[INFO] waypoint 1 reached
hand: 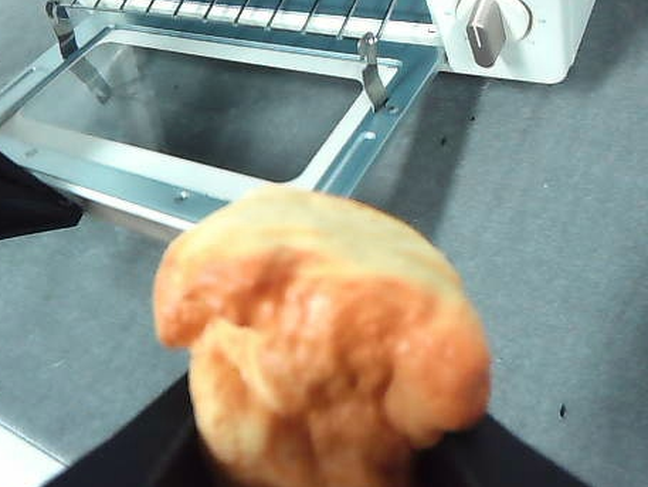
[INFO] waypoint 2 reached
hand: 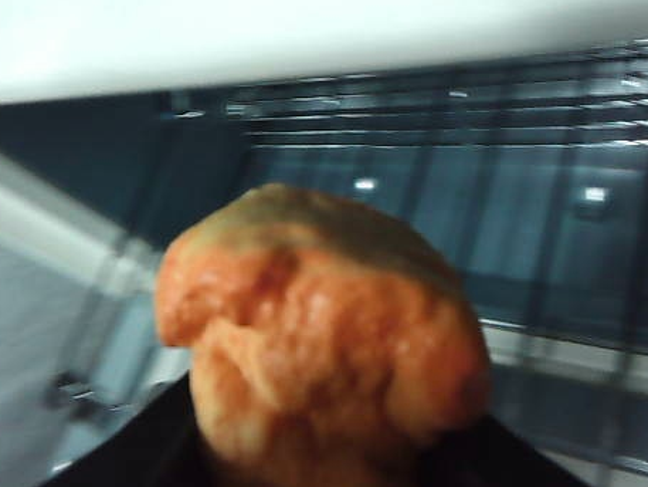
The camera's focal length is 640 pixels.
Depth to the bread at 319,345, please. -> It's about 7.7cm away.
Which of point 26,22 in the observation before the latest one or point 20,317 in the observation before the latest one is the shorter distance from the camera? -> Point 20,317 in the observation before the latest one is nearer.
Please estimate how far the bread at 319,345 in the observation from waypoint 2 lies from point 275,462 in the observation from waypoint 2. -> 1.5cm or so.
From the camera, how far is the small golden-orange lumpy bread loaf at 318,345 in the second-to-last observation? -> It's about 7.6cm away.
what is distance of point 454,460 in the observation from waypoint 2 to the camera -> It's 8.3cm away.
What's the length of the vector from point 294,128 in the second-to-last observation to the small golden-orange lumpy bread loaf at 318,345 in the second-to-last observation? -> About 35.8cm, straight-line.
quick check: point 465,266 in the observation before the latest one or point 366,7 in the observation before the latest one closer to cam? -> Point 465,266 in the observation before the latest one, by the look of it.
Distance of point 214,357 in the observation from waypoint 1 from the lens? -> It's 8.2cm away.
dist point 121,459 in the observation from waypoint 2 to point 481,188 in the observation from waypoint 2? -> Estimated: 20.5cm.
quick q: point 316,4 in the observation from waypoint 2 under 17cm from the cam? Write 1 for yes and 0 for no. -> 1
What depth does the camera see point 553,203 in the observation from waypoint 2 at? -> Somewhere near 24.0cm.
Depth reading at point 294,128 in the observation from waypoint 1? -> Roughly 42.3cm.
